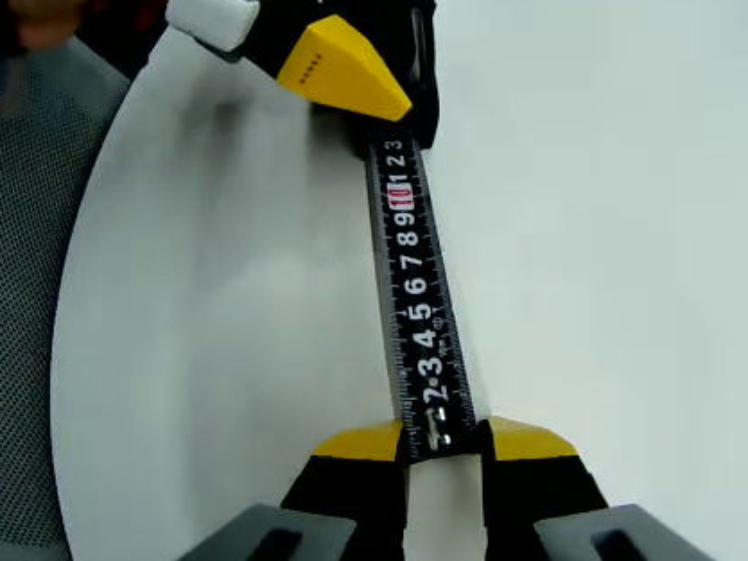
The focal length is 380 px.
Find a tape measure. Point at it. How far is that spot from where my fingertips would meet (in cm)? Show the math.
Where the fingertips would meet: pixel (440, 417), depth ≈ 12.5 cm
Tape measure: pixel (420, 330), depth ≈ 12.6 cm
Ahead = object depth - fingertip depth = 12.6 - 12.5 = 0.1 cm
Right of the fingertips ≈ -0.7 cm
Down from the fingertips ≈ -3.2 cm
Straight-line distance = sqrt(ahead^2 + right^2 + down^2) = sqrt(0.1^2 + (-0.7)^2 + (-3.2)^2) = 3.3 cm
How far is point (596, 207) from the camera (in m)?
0.164
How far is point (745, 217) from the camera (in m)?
0.160
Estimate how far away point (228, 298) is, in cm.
14.9
